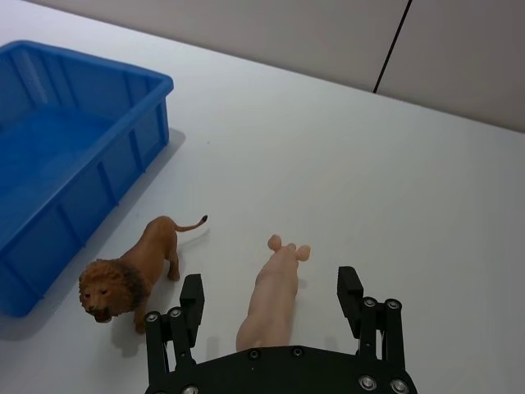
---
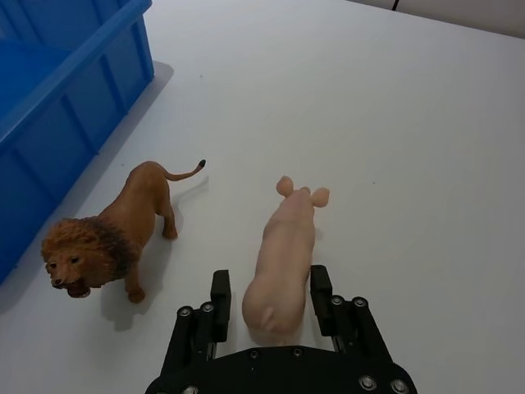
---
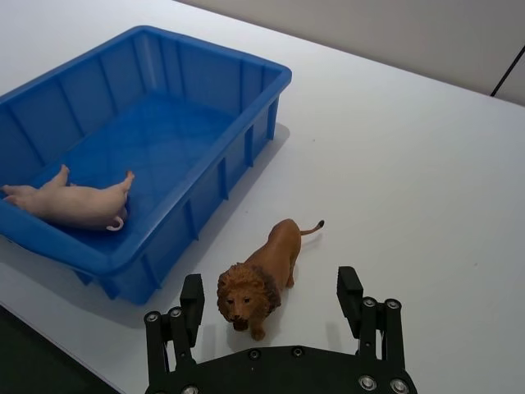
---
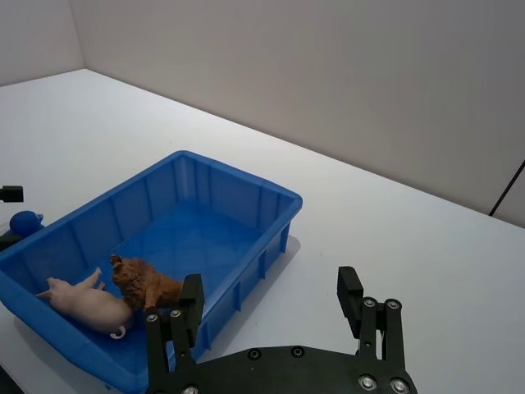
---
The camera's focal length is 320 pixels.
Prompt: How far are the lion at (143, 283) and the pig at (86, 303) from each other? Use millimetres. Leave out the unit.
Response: 55

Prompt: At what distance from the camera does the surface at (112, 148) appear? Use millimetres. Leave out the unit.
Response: 550

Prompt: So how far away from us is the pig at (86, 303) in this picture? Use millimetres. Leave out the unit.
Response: 278

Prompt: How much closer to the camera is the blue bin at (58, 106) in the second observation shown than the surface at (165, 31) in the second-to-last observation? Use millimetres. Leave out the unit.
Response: 141

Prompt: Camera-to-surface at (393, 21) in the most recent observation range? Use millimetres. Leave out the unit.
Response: 432

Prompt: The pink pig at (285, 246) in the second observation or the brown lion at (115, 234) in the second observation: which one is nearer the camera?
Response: brown lion

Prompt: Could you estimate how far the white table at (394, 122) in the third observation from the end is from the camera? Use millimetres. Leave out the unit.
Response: 295

